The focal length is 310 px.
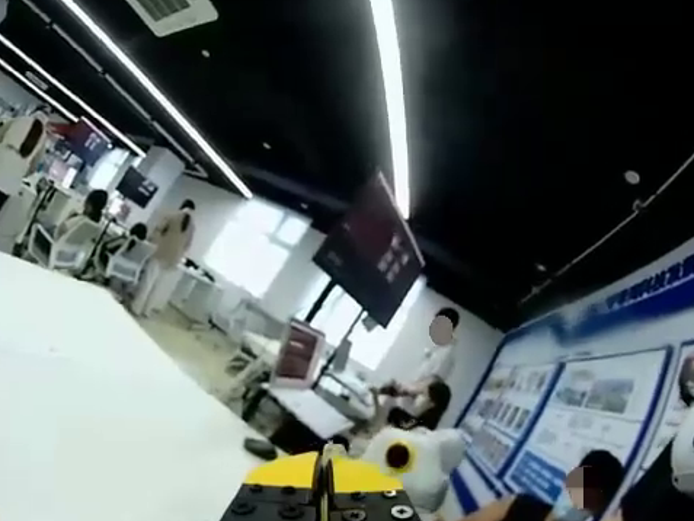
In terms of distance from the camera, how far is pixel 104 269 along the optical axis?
2.57 meters

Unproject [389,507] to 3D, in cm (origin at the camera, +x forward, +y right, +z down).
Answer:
(5.7, 1.2, 5.9)

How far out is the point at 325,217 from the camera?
533.2cm

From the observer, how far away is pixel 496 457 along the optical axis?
1980 millimetres

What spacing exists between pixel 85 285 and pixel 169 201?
5.79m

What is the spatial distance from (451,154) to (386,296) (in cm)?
189.7

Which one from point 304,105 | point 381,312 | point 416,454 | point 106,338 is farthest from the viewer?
point 304,105

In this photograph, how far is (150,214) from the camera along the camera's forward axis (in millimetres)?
5382

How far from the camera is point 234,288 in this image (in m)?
4.94

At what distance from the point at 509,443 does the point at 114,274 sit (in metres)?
4.09

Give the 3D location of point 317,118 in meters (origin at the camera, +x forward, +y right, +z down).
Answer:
(3.087, -0.286, -1.549)

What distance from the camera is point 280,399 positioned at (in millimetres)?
839

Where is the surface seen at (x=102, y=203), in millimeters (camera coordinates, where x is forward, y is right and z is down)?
(1918, -1961, -574)

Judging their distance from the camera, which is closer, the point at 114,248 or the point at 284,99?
the point at 114,248

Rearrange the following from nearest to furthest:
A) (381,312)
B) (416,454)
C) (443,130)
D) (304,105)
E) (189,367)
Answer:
(416,454)
(381,312)
(443,130)
(189,367)
(304,105)

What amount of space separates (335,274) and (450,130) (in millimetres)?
1957

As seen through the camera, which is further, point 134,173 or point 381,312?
point 134,173

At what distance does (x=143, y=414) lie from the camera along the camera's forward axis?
48.4 centimetres

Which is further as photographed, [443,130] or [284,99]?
[284,99]

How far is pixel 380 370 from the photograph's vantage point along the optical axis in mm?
4265

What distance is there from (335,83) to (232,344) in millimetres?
3923

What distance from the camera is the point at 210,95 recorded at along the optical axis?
334.0cm

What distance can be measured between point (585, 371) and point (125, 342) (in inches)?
100.49
